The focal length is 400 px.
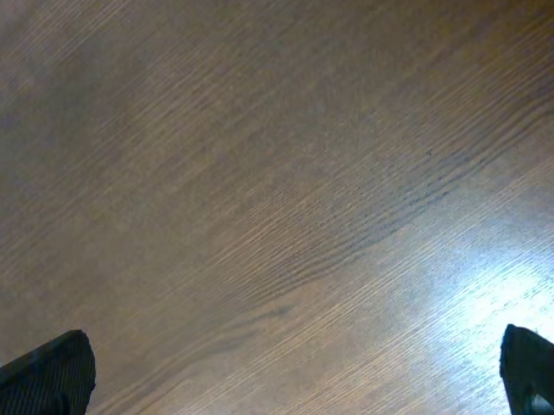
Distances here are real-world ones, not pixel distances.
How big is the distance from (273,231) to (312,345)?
100mm

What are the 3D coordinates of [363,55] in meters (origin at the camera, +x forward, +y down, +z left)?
(0.307, -0.119, -0.068)

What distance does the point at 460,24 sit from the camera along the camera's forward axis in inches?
11.81

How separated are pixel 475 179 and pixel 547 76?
0.310ft

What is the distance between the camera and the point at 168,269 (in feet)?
1.09

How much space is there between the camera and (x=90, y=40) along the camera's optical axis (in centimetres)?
32.3

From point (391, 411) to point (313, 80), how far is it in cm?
27.9

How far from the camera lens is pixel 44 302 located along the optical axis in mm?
343

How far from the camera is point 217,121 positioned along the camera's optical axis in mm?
320

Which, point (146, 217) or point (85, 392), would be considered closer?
point (85, 392)

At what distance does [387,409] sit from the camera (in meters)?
0.33

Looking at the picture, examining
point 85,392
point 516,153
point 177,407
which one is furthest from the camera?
point 177,407

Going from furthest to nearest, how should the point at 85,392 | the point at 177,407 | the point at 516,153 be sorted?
the point at 177,407 > the point at 516,153 > the point at 85,392

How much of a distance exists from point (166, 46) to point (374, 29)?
16.6 cm

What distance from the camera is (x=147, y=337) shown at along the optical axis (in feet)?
1.11

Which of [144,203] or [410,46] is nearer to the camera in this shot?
[410,46]

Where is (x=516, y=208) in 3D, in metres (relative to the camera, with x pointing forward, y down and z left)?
(0.306, 0.001, -0.188)

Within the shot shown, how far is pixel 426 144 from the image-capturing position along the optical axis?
30.8 centimetres

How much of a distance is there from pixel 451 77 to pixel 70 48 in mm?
307

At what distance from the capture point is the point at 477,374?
318mm

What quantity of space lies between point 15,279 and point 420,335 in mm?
348

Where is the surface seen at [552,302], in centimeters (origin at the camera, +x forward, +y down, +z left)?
(30.9, 7.6, -21.9)

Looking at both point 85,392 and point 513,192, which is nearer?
point 85,392
